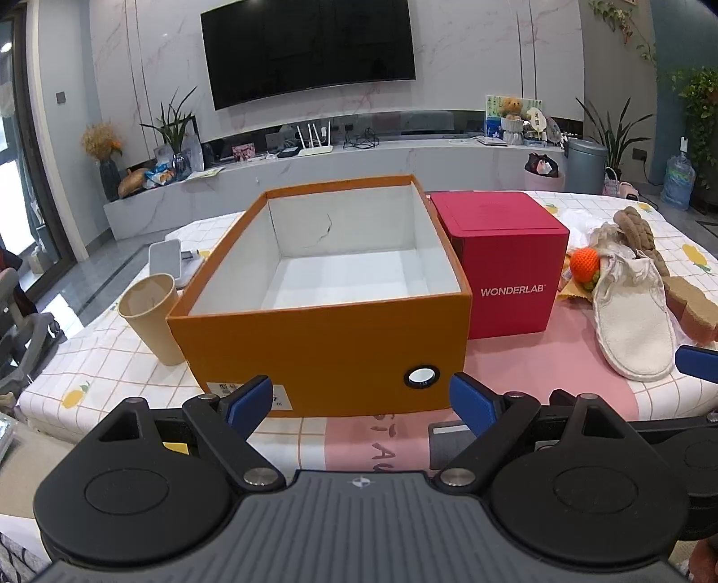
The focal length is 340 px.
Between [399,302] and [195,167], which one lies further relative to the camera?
[195,167]

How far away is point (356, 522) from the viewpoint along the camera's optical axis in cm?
5.1

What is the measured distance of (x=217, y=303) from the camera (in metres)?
0.30

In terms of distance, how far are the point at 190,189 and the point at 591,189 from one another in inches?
92.12

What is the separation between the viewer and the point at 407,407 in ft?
0.87

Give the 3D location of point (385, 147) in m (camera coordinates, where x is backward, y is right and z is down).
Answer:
(-1.670, 0.138, -0.820)

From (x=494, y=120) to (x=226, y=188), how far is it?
5.412ft

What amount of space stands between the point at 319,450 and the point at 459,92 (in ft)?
6.67

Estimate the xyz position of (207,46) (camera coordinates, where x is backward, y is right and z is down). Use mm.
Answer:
(-1379, -890, -1480)

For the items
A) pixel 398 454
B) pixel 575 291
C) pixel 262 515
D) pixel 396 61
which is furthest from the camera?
pixel 396 61

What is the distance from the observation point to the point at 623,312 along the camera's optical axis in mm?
289

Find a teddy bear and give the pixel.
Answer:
(510, 107)

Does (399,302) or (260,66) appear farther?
(260,66)

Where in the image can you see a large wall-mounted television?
[310,49]

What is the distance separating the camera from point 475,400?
11.2 cm

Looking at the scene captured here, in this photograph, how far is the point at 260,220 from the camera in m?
0.42

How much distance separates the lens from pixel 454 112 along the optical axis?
5.659 feet

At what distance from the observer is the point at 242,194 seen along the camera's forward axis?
1802 mm

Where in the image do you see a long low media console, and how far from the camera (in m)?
[359,165], 1.701 m

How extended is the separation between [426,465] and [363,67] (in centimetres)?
188.6
